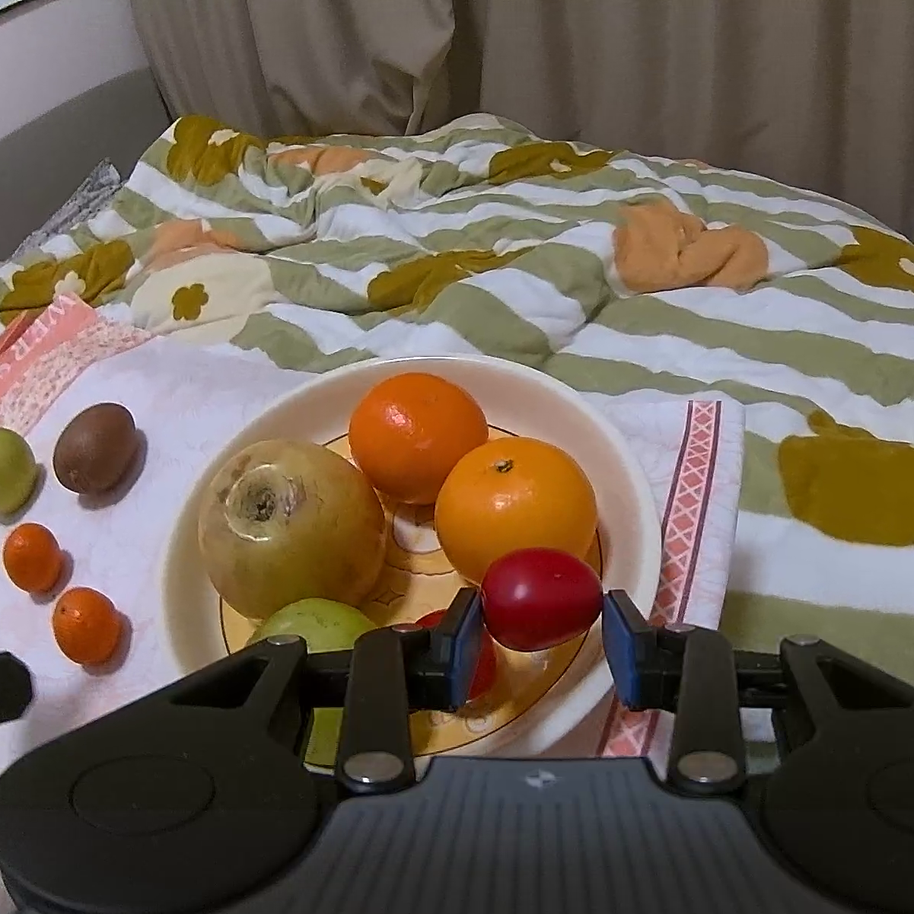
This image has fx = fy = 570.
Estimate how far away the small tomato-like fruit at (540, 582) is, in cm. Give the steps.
Actual span ≈ 2.6 cm
Endpoints: (536, 548), (548, 647)
Span in pixels = √((548 − 536)² + (647 − 548)²) = 100 px
Depth = focal length × actual span ÷ span in pixels = 570 × 2.6 ÷ 100 = 14.8 cm
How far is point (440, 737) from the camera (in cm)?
17.7
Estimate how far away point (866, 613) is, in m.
0.315
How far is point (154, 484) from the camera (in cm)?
26.6
